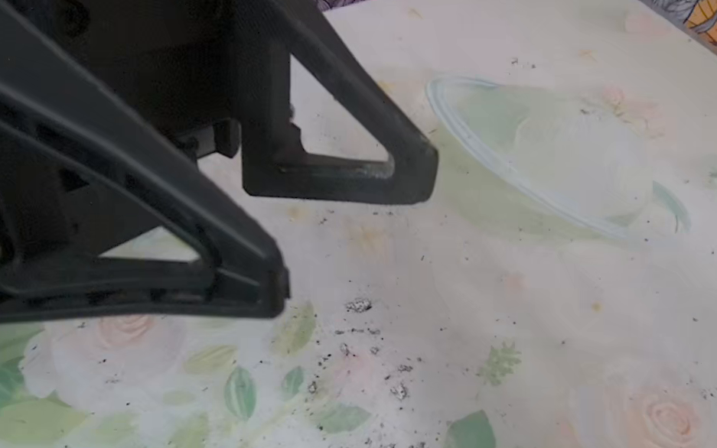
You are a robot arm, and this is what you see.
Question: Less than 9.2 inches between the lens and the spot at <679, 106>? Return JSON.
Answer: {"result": false}

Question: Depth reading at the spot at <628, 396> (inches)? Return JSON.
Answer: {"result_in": 11.7}

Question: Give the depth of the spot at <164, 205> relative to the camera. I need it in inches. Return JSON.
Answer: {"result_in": 4.1}

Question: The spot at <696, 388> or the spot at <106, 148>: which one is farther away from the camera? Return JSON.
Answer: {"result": "spot at <696, 388>"}

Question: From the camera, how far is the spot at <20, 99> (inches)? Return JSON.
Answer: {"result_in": 4.0}

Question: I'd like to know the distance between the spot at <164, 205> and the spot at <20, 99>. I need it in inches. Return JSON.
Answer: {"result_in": 1.0}

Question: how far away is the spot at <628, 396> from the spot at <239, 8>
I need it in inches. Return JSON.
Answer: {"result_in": 11.5}

